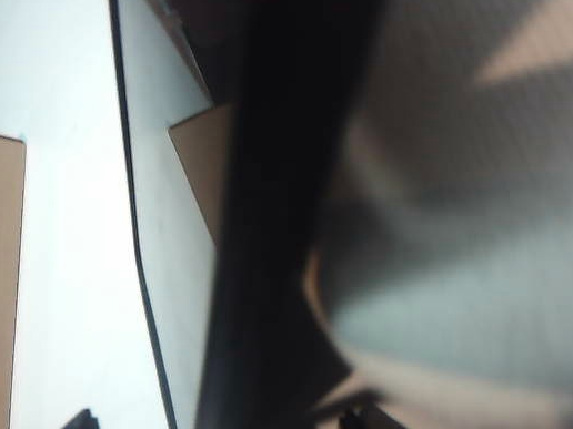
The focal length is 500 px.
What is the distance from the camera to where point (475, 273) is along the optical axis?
0.315 ft

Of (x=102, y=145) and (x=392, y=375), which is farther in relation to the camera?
(x=102, y=145)

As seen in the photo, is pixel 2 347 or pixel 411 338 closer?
pixel 411 338

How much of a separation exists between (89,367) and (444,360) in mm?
175

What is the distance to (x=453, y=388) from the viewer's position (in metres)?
0.096

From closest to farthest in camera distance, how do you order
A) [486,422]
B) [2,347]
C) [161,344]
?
1. [486,422]
2. [161,344]
3. [2,347]

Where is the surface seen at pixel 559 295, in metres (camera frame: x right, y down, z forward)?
(0.045, 0.013, 0.085)

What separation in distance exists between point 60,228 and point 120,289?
0.089m

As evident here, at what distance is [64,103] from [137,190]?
125mm

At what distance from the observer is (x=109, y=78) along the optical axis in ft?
0.826

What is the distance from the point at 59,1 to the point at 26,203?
13.6 centimetres

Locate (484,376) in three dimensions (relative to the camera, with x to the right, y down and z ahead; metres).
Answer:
(0.036, 0.029, 0.092)

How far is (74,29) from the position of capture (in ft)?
0.996

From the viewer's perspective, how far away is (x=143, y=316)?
0.190 metres

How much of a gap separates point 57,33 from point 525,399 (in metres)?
0.345

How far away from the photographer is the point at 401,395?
0.104m

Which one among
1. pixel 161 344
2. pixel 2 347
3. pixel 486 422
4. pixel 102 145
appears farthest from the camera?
pixel 2 347

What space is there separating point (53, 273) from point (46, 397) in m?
0.065

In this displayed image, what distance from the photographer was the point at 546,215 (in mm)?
88

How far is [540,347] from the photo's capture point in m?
0.085

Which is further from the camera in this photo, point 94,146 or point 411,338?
point 94,146

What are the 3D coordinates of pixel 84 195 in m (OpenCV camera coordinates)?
(-0.103, -0.010, 0.255)

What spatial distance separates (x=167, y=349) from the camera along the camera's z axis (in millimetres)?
173
